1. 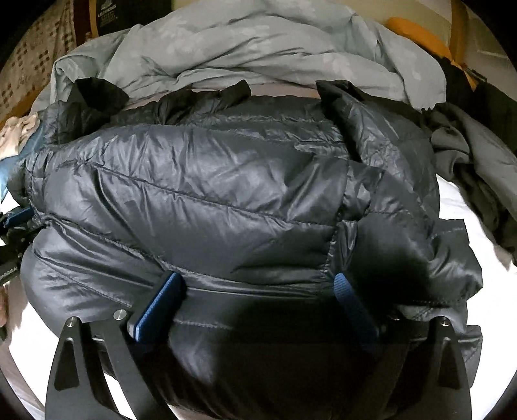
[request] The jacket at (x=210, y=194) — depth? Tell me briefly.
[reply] Approximately 98 mm.
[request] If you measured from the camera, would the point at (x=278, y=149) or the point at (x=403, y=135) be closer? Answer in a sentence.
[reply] The point at (x=278, y=149) is nearer.
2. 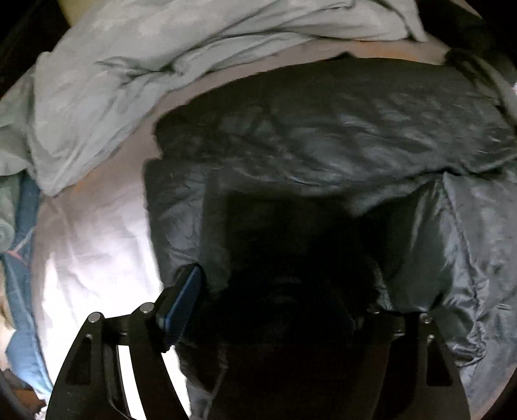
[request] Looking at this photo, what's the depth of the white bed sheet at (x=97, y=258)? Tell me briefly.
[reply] 169 mm.
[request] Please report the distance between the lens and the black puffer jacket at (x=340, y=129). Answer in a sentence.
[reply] It's roughly 121 mm from the lens.
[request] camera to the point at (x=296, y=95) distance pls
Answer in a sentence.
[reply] It's about 140 mm away.
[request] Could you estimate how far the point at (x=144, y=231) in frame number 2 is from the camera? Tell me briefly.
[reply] Close to 170 mm.
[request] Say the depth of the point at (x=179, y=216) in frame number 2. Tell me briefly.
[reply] Estimated at 128 mm.
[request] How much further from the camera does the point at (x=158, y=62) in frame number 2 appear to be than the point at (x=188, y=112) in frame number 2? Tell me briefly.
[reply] Something like 62 mm.
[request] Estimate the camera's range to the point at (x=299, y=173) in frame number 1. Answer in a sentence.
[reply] I'd say 96 mm.
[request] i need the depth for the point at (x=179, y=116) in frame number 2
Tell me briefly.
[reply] Depth: 157 mm.
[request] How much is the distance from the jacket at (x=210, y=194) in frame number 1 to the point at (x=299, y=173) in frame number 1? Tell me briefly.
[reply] Straight line: 46 mm.
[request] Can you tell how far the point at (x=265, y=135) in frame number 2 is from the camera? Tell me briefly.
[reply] Roughly 132 mm from the viewpoint.
